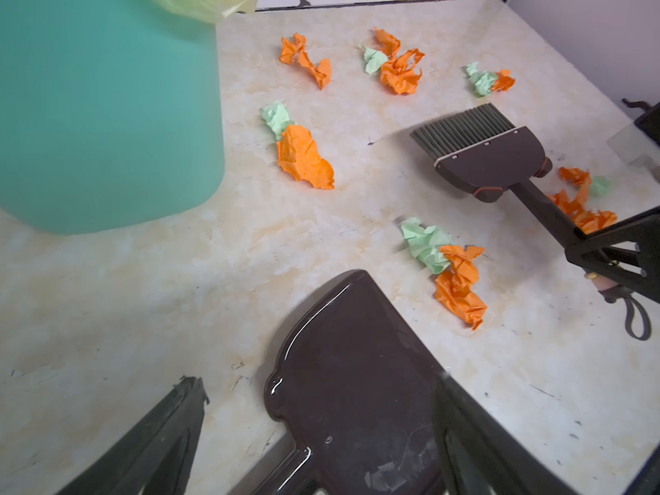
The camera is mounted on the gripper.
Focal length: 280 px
**Tell me the distance from the camera to the point at (x=424, y=270).
a) 147.9 centimeters
b) 68.5 centimeters
c) 31.7 centimeters**
c)

**Which is farther from the spot the photo was taken from, the point at (x=192, y=38) or the point at (x=14, y=449)?
a) the point at (x=192, y=38)
b) the point at (x=14, y=449)**
b)

**Out of the point at (x=157, y=165) and the point at (x=263, y=308), which one is the farther away?
a) the point at (x=157, y=165)
b) the point at (x=263, y=308)**
b)

**Distance from the point at (x=424, y=270) to the point at (x=19, y=314)?
a) 37.1 centimeters
b) 12.4 centimeters
c) 7.2 centimeters
d) 21.5 centimeters**
a)

**Calculate the distance from the point at (x=14, y=449) to the point at (x=192, y=38).
a) 13.8 centimeters
b) 55.2 centimeters
c) 27.6 centimeters
d) 6.9 centimeters**
c)

**Quick one: depth of the point at (x=19, y=314)?
a) 86.6 centimeters
b) 20.9 centimeters
c) 53.9 centimeters
d) 33.6 centimeters**
b)

**Depth reading at the point at (x=124, y=338)?
a) 45.5 centimeters
b) 10.8 centimeters
c) 5.2 centimeters
d) 22.1 centimeters**
d)

